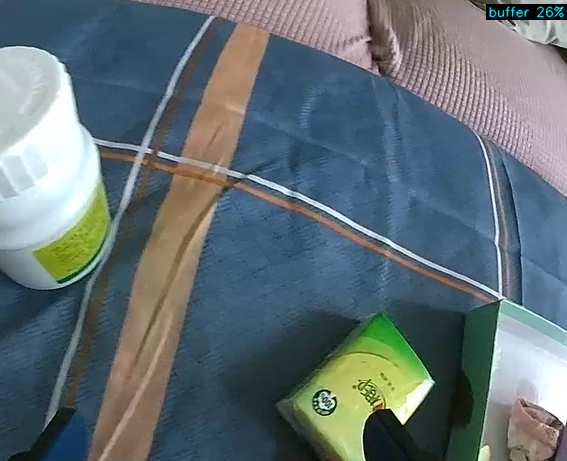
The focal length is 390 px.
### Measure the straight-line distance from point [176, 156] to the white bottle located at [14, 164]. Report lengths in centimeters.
11.6

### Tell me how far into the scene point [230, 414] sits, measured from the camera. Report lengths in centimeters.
15.1

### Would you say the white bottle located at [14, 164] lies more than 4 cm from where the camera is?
Yes

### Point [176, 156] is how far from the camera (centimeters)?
19.5

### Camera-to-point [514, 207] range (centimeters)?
27.7

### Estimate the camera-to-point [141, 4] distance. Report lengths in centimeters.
25.3

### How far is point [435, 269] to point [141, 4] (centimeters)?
27.8

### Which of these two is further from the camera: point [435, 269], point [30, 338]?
point [435, 269]

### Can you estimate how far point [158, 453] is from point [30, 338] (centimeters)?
7.5

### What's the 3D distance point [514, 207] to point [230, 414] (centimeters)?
26.5

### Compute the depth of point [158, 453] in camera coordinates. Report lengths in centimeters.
13.4

